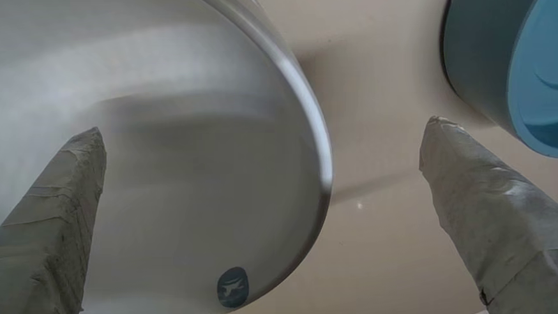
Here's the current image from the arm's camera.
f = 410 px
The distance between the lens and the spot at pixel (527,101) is 22.2 cm.
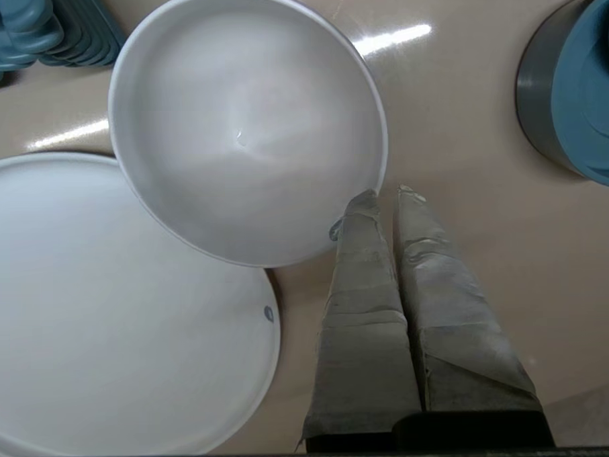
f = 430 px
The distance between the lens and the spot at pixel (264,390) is 33.1 cm.
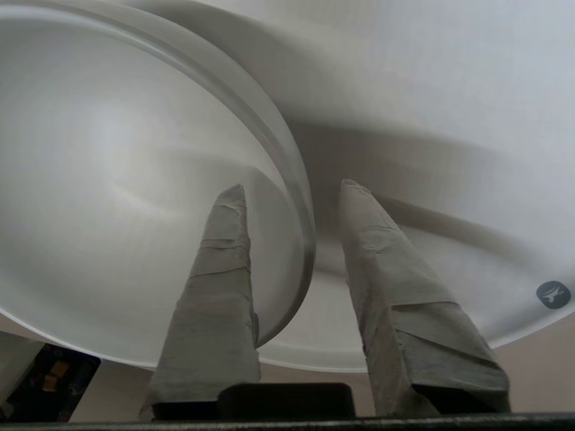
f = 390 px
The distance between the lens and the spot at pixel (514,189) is 15.5 cm.
